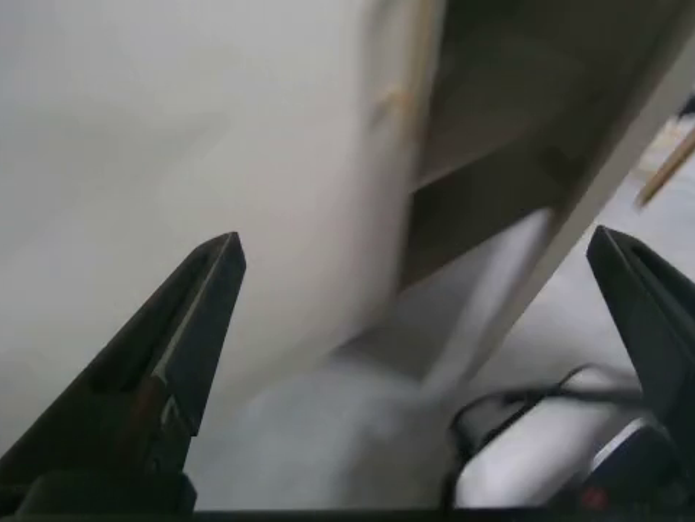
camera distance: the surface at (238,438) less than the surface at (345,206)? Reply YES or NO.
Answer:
NO
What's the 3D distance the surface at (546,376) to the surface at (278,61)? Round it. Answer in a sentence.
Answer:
It comes to 0.76 meters.
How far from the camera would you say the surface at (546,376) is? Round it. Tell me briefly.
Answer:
Depth: 0.84 meters.
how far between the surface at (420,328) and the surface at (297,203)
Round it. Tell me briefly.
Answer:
Roughly 0.53 meters.
